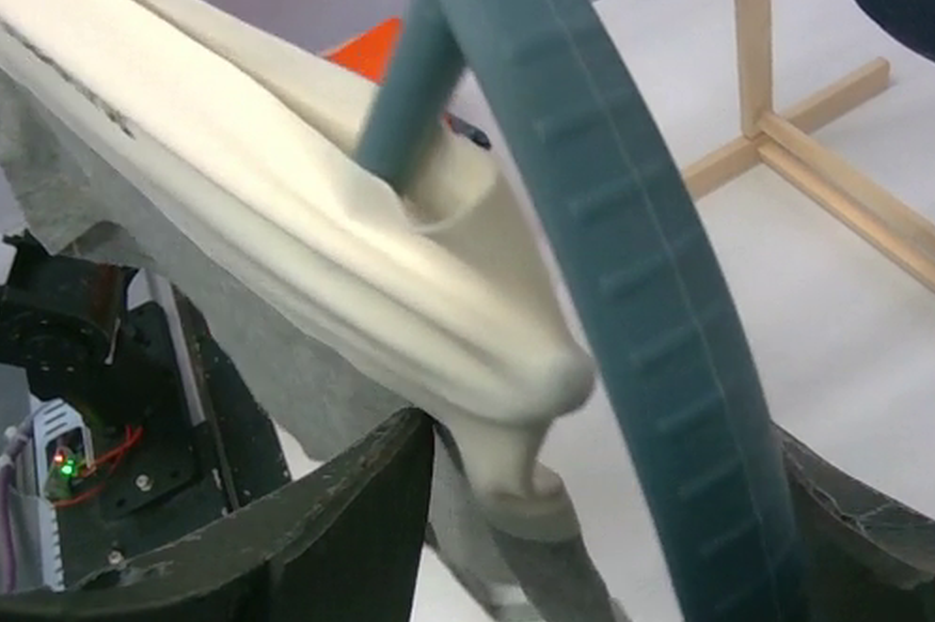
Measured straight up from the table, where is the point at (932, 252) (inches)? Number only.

0.8

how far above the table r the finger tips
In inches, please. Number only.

13.3

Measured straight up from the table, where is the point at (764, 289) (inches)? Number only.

0.0

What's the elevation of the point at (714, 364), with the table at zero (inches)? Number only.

15.9

